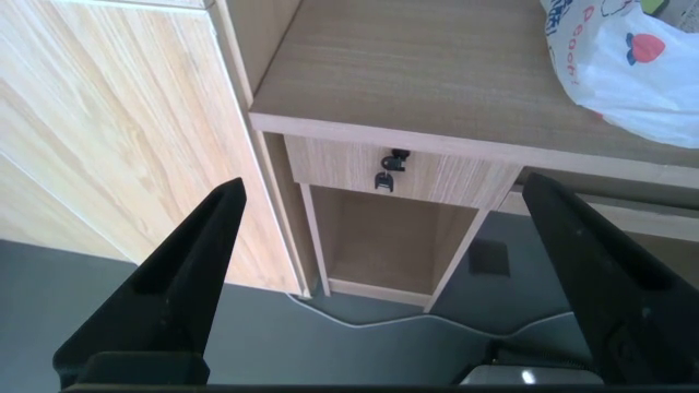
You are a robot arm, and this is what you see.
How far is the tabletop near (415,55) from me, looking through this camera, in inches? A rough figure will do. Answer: 17 in.
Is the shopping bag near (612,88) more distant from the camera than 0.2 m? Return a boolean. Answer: True
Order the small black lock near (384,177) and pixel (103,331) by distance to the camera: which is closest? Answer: Pixel (103,331).
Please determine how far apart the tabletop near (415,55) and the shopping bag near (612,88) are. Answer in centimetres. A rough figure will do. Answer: 20 cm.
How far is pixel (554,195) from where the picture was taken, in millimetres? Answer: 112 mm.
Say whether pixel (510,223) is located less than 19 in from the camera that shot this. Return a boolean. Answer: False
